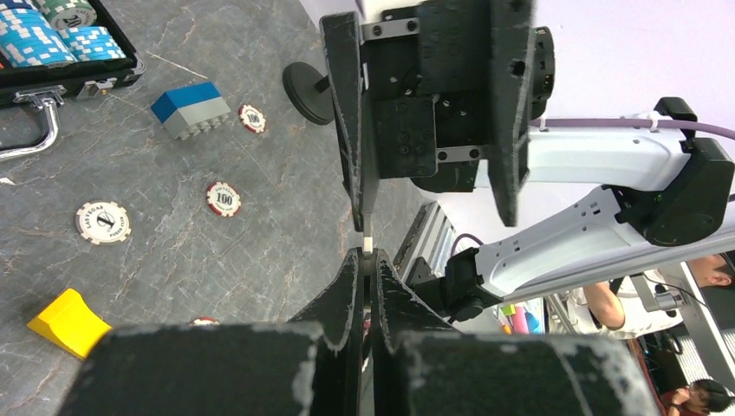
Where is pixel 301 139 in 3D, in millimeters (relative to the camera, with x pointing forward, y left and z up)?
(559, 108, 104)

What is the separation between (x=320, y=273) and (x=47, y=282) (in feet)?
0.907

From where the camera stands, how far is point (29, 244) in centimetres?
26.4

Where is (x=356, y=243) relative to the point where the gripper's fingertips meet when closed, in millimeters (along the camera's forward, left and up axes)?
(423, 24, -34)

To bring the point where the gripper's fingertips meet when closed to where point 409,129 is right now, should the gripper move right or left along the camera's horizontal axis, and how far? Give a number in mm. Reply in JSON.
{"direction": "right", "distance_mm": 24}

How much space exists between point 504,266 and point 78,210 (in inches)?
18.10

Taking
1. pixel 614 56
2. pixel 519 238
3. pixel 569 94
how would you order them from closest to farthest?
pixel 519 238, pixel 614 56, pixel 569 94

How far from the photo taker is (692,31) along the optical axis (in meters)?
0.572

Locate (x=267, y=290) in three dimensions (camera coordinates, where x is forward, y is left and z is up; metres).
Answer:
(0.410, 0.116, -0.089)

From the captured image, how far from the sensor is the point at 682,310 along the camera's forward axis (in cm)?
89.7

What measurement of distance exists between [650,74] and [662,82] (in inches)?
0.98

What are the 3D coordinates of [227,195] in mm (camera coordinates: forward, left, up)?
(411, 160, 16)

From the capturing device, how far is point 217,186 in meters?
0.406

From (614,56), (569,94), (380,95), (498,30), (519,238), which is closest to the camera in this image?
(498,30)

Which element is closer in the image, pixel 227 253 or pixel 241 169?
pixel 227 253

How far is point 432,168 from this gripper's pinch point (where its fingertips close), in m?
0.106

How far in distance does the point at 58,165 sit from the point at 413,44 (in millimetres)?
291

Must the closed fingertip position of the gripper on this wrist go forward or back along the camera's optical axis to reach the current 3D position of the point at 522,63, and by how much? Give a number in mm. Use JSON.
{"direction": "forward", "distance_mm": 28}

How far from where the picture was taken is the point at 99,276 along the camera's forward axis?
0.951ft

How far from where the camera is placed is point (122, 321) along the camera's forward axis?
291mm

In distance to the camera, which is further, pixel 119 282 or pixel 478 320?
pixel 478 320

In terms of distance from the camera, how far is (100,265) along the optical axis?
0.293 metres

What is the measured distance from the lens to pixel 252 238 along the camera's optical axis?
42.0 centimetres

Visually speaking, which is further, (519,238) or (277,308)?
(519,238)

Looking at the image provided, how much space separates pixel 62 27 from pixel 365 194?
1.055 feet

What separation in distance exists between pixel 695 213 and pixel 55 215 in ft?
1.811

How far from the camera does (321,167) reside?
1.882ft
